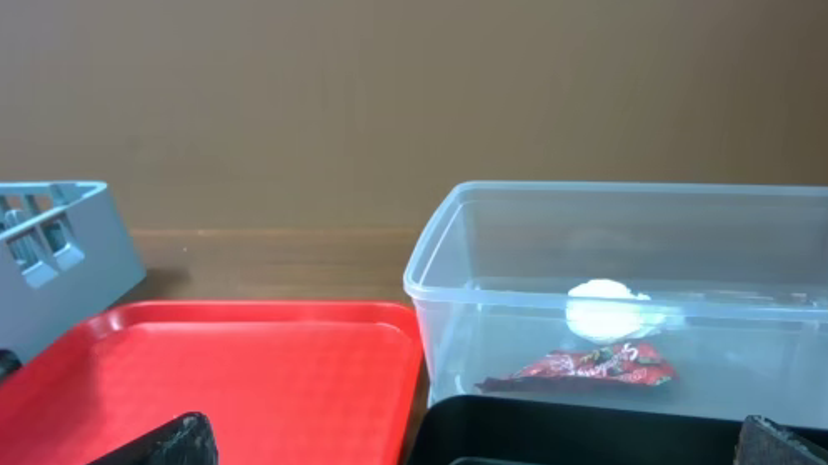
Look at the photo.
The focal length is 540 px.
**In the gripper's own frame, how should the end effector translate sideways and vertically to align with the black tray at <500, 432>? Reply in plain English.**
In the end effector's frame, pointing the fingers straight at the black tray at <500, 432> calls for a shift of 0.014 m to the right and 0.158 m down.

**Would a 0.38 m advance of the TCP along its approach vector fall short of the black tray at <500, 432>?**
nope

